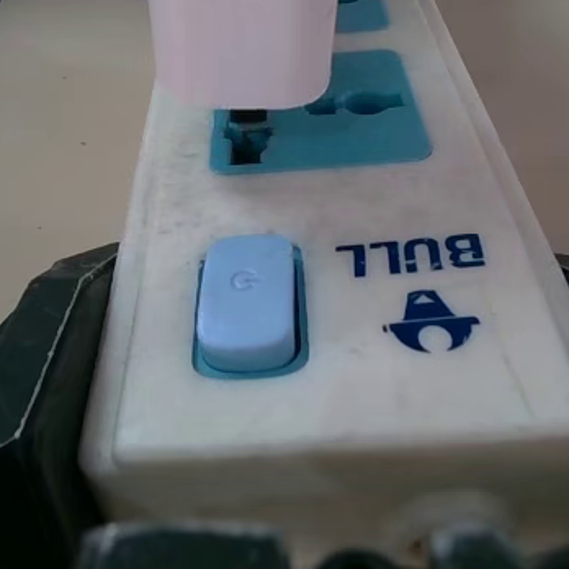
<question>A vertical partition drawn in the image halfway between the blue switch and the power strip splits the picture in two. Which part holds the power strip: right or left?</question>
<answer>right</answer>
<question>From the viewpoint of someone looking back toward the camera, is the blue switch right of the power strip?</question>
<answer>yes</answer>
